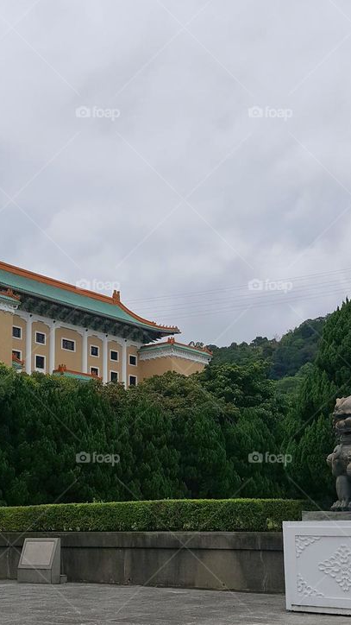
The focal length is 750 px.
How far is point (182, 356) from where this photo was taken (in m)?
63.2

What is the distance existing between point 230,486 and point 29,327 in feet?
91.9

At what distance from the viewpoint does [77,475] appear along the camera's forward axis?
25040 mm

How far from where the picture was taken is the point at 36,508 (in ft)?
49.6

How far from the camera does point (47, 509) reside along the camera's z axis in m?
14.9

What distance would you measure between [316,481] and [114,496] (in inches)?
539

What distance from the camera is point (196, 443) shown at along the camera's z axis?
98.8ft

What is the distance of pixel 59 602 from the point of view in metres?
10.0

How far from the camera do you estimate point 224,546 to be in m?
11.9

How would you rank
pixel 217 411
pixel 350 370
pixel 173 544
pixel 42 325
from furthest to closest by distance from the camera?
pixel 42 325, pixel 217 411, pixel 350 370, pixel 173 544

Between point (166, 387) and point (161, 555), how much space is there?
26.0m

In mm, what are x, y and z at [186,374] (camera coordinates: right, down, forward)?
(958, 5315, 64038)

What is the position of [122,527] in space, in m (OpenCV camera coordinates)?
(-0.99, 3.99, 13.53)

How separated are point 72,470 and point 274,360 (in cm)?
3626

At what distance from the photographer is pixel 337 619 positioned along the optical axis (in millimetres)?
8179

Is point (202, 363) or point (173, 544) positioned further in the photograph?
point (202, 363)

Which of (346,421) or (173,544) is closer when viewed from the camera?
(346,421)

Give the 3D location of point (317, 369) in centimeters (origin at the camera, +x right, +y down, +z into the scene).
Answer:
(288, 117, 1523)

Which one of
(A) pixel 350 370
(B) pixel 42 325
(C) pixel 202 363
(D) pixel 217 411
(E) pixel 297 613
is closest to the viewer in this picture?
(E) pixel 297 613

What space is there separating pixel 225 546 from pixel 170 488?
16.2m

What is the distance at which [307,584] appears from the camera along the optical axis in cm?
884

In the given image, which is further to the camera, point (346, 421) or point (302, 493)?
point (302, 493)

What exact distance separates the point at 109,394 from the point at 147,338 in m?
29.0
